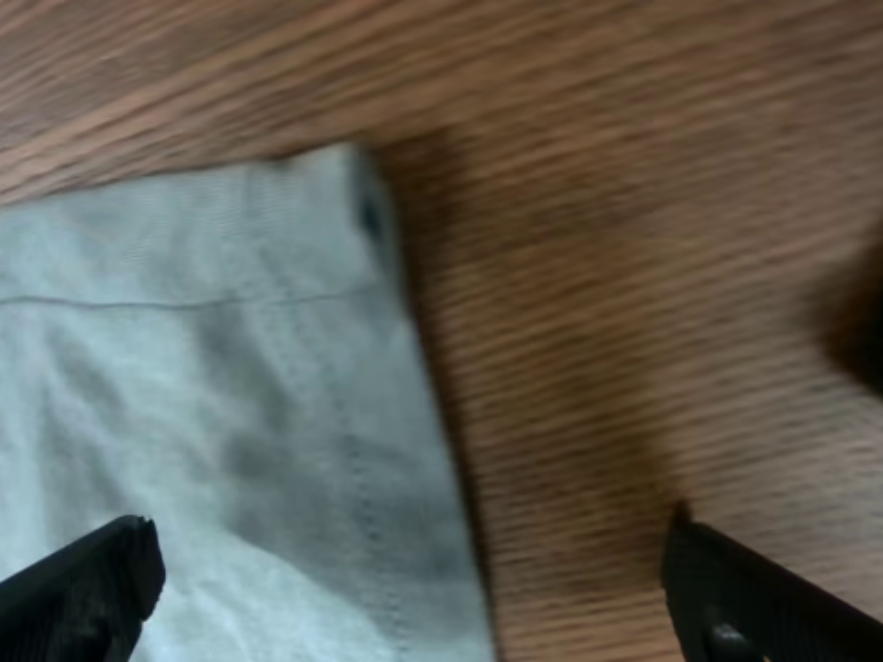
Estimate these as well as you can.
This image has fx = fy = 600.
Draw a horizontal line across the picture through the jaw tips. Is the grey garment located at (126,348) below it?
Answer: No.
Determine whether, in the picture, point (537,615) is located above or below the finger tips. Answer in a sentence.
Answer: Point (537,615) appears below the finger tips in the picture.
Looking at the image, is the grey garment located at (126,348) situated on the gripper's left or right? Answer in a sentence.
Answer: I'm going with left.
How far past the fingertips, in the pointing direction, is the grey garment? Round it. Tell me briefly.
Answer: Still 2 cm.
